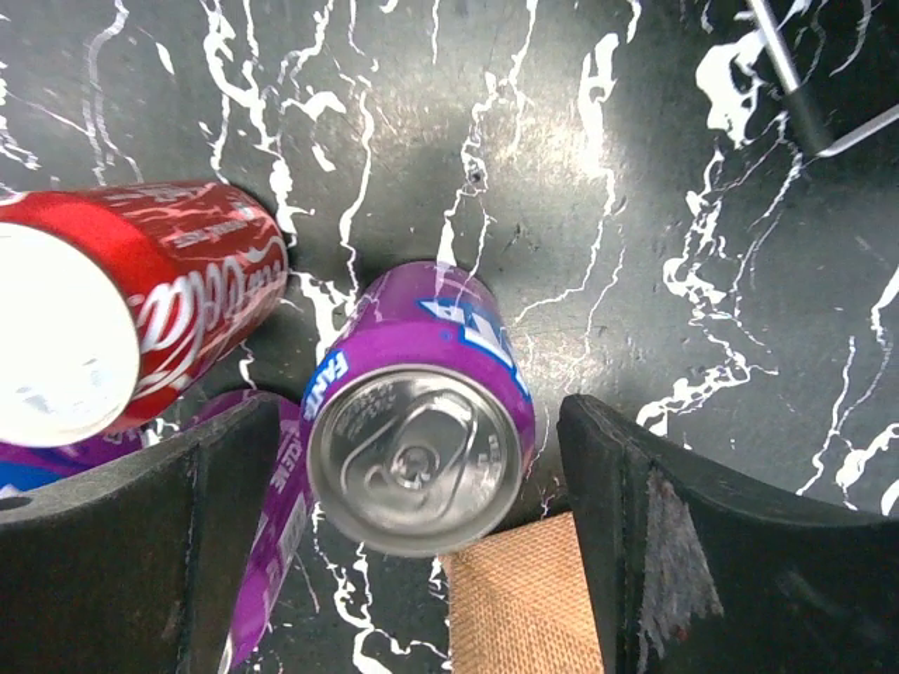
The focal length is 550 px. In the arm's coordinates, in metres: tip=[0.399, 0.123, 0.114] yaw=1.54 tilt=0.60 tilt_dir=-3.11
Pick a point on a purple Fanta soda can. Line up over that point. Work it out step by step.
Purple Fanta soda can: at (419, 410)
Spot straight below the gripper: (420, 404)
Offset right in the image ≈ 0.001 m
Offset up in the image ≈ 0.005 m
Image right, in the arm's axes = (cos(yaw), sin(yaw)) = (cos(1.54), sin(1.54)) = (0.031, 1.000)
Image up, in the arm's axes = (-sin(yaw), cos(yaw)) = (-1.000, 0.031)
Move = offset right × image right + offset up × image up = 0.001 × (0.031, 1.000) + 0.005 × (-1.000, 0.031) = (-0.005, 0.001) m
Target = tip + move = (0.399, 0.123) + (-0.005, 0.001) = (0.394, 0.124) m
Distance to move = √((-0.005)² + 0.001²) = 0.005 m
Lined up already (within 0.02 m)? 0.005 < 0.02, so yes
